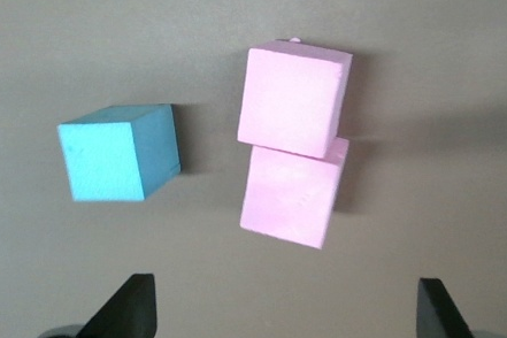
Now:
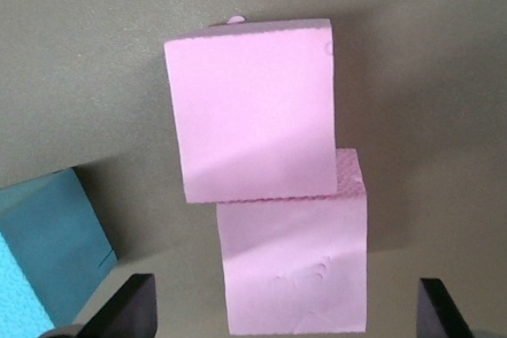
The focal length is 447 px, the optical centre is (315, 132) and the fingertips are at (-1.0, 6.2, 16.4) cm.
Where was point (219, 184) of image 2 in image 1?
[258, 135]
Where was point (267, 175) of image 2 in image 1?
[286, 137]
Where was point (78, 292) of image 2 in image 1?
[157, 181]
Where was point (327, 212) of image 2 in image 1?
[314, 168]
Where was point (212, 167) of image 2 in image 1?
[257, 124]
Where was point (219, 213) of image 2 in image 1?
[253, 152]
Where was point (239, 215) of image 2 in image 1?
[264, 156]
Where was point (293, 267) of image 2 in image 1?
[286, 195]
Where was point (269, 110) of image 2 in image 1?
[297, 101]
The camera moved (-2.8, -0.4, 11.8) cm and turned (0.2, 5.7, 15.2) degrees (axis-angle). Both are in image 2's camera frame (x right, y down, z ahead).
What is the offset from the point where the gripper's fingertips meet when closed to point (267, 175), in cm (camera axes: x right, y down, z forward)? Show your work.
Same point in image 1: (286, 137)
Lens distortion: small
With the camera's turn undone = (286, 137) rotated by (-0.2, -5.7, -15.2) degrees = (244, 152)
Shift in x = 244 − 267 = -23 px
Pixels from centre = 244 − 315 = -71 px
Depth = (focal length × move right − pixels from centre × move ahead) / shift = (447 × (-2.8) − (-71) × 11.8) / (-23) = (-1251.6 − (-837.8)) / (-23) = -413.8 / (-23) = 18.0 cm
Right of the camera = (x − centre x) × depth / focal length = (267 − 315) × 18.0 / 447 = -1.9 cm
Down from the camera = (y − centre y) × depth / focal length = (175 − 132) × 18.0 / 447 = 1.7 cm
Offset = (right, down, depth) − fingertips = (-1.9, 1.7, 18.0) − (-1.0, 6.2, 16.4) = (-0.9, -4.5, 1.6) cm
Between the fingers? no
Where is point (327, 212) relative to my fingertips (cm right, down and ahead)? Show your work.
Same point in image 1: (314, 168)
Lens distortion: small
With the camera's turn undone = (314, 168) rotated by (-0.2, -5.7, -15.2) degrees = (280, 175)
Shift in x = 280 − 327 = -47 px
Pixels from centre = 280 − 315 = -35 px
Depth = (focal length × move right − pixels from centre × move ahead) / shift = (447 × (-2.8) − (-35) × 11.8) / (-47) = (-1251.6 − (-413)) / (-47) = -838.6 / (-47) = 17.8 cm
Right of the camera = (x − centre x) × depth / focal length = (327 − 315) × 17.8 / 447 = 0.5 cm
Down from the camera = (y − centre y) × depth / focal length = (212 − 132) × 17.8 / 447 = 3.2 cm
Offset = (right, down, depth) − fingertips = (0.5, 3.2, 17.8) − (-1.0, 6.2, 16.4) = (1.5, -3.0, 1.4) cm
Between the fingers? no
